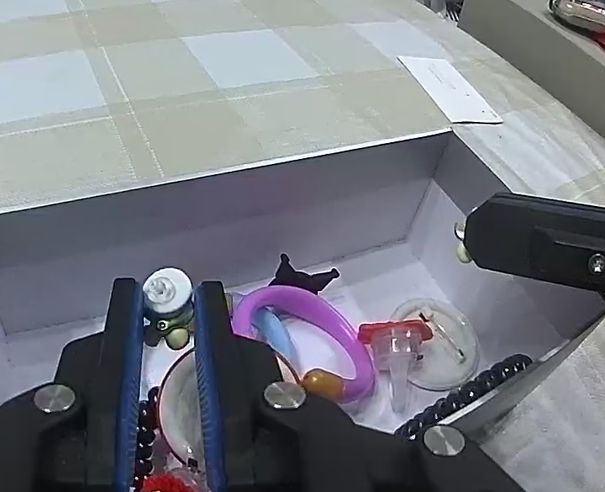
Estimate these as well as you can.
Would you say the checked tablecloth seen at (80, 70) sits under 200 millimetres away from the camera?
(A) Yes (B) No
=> B
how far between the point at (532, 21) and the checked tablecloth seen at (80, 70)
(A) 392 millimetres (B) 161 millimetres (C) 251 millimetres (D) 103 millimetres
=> A
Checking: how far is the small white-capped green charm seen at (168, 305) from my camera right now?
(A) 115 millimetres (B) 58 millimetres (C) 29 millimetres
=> A
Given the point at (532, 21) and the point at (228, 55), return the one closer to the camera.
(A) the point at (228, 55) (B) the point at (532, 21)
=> A
